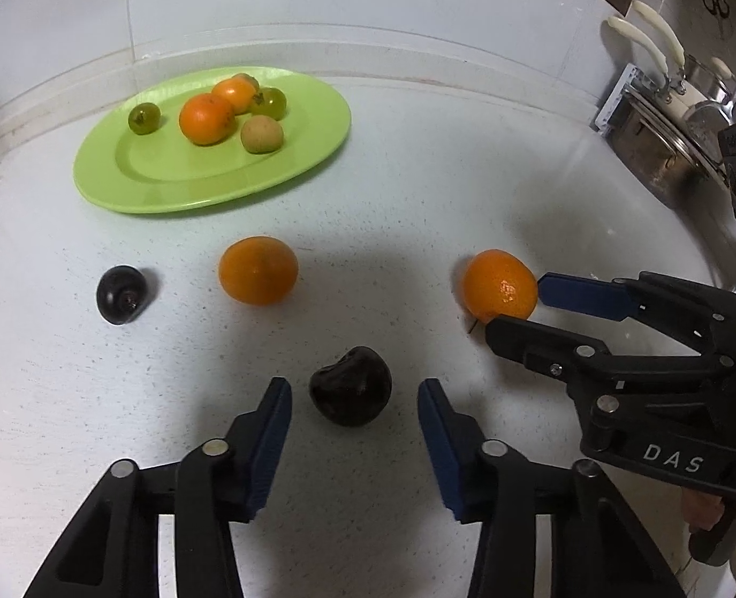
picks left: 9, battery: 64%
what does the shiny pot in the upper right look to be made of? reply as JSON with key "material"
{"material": "metal"}

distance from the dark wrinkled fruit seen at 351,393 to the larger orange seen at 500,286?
8.3 centimeters

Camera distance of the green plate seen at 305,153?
19.1 centimeters

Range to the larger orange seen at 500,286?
14.2 centimeters

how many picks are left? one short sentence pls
There are 9 picks left.

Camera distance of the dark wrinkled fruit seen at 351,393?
11.2 centimeters

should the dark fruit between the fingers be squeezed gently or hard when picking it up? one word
gently

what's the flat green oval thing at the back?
a plate

